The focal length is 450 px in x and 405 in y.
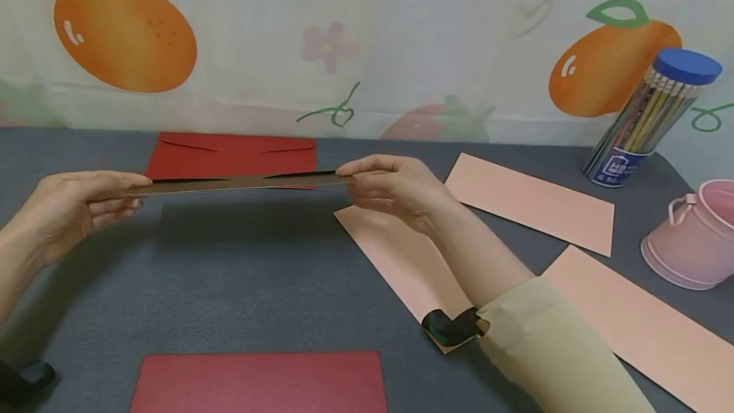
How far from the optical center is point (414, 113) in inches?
25.04

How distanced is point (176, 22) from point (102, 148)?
23.1cm

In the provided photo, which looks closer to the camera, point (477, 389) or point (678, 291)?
point (477, 389)

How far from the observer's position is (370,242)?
1.728 feet

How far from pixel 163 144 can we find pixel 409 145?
1.150 feet

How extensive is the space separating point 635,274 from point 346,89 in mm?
434

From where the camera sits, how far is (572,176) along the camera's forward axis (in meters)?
0.658

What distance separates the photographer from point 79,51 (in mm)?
509

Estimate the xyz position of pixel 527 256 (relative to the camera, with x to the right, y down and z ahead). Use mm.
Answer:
(190, 66, 546)

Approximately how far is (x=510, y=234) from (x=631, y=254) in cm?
14.5

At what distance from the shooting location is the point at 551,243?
567mm

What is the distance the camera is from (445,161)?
0.666 meters

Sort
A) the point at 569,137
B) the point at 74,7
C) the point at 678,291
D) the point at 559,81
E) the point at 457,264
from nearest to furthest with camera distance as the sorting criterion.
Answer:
the point at 457,264
the point at 74,7
the point at 678,291
the point at 559,81
the point at 569,137

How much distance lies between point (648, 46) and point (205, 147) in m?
0.596

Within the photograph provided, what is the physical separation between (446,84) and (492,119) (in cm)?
10.8

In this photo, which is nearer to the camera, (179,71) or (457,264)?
(457,264)

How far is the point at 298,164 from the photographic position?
617 millimetres

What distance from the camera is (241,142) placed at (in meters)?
0.622

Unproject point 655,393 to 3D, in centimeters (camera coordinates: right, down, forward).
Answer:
(27.5, 19.8, 45.1)

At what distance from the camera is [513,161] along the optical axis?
2.199ft

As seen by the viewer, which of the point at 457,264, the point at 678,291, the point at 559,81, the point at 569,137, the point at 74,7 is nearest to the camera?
the point at 457,264

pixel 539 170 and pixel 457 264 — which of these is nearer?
pixel 457 264

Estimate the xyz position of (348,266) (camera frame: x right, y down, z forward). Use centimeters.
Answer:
(-2.1, 7.5, 50.6)
